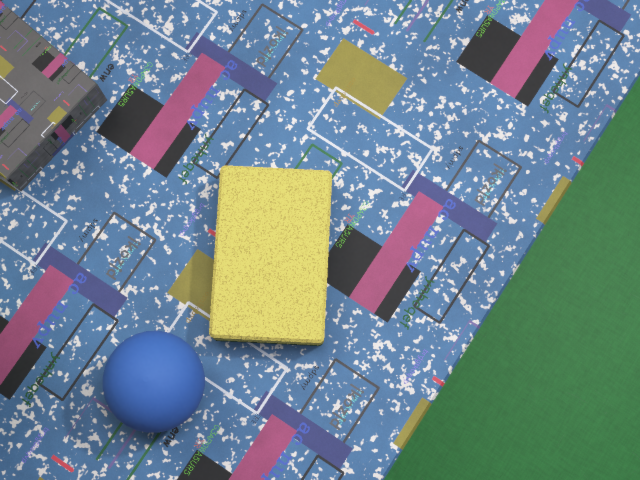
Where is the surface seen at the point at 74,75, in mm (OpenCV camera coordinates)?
(-160, -108, 683)

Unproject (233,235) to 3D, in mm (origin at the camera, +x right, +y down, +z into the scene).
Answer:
(-56, -3, 673)

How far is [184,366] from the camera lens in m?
0.633

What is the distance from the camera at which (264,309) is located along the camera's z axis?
66.5 cm

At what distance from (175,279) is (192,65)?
0.150 meters

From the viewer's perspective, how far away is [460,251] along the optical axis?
0.700 m

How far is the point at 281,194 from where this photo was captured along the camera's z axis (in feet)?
2.226

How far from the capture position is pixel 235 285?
2.190 ft

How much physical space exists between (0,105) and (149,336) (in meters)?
0.183

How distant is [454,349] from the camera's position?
0.689 metres

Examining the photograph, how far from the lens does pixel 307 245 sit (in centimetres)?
67.3

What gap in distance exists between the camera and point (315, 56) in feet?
2.376

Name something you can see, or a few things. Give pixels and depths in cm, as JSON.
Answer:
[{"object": "ball", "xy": [153, 381], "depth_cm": 62.2}]

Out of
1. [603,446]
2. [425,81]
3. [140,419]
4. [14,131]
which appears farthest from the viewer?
[603,446]

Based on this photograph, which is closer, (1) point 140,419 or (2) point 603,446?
(1) point 140,419

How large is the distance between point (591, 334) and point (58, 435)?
948mm

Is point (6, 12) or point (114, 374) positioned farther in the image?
point (6, 12)

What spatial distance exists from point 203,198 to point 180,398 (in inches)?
5.73
